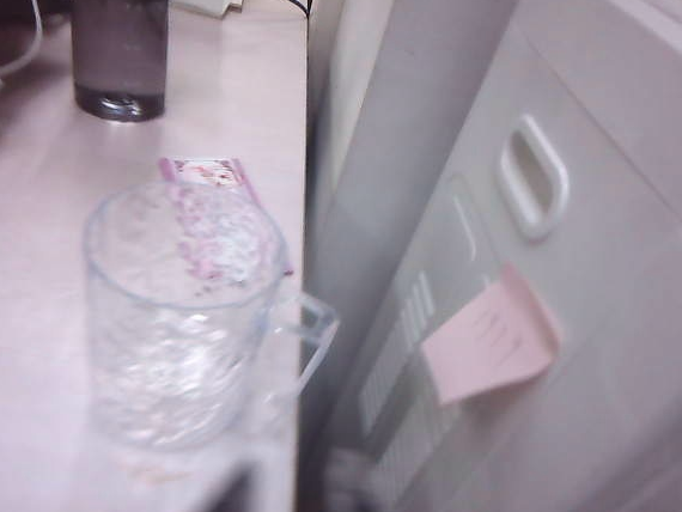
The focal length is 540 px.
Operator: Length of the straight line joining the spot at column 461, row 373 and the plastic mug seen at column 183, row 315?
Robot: 15.6 cm
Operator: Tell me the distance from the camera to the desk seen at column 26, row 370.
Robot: 26.3 cm
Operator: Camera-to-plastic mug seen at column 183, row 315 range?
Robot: 20.6 cm
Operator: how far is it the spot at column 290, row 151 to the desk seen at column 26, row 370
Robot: 29.2 cm
